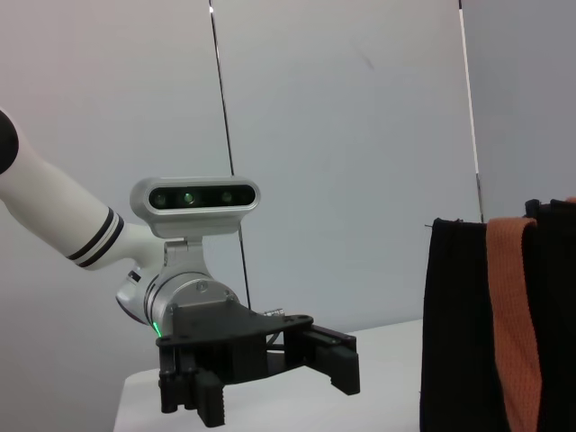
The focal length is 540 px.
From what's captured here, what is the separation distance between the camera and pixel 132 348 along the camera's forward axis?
84.3 cm

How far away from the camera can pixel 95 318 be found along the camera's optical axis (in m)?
0.830

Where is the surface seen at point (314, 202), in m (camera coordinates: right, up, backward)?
(0.033, 0.023, -0.874)

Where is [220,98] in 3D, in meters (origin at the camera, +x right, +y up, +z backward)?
(-0.114, 0.183, -0.840)

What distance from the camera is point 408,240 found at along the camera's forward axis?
90.4 centimetres

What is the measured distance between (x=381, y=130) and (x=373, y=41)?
139 millimetres

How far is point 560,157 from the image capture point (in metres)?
0.733

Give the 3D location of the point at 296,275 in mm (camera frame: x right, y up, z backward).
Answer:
(4, -94, -875)

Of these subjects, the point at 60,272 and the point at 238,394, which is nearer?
the point at 238,394

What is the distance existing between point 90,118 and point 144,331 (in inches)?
13.06

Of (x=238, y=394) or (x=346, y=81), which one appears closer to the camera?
(x=238, y=394)

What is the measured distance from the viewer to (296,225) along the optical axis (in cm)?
87.1

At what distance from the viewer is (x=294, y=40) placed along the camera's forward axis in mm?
852

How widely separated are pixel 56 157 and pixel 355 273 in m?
0.491

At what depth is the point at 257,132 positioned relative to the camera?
0.852 meters

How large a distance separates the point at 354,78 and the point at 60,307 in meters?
0.571

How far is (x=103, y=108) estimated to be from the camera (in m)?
0.814

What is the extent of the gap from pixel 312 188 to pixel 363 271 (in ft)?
0.526

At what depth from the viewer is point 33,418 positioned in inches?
32.49

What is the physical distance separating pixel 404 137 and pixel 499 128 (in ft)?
0.473

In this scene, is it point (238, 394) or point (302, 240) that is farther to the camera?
point (302, 240)
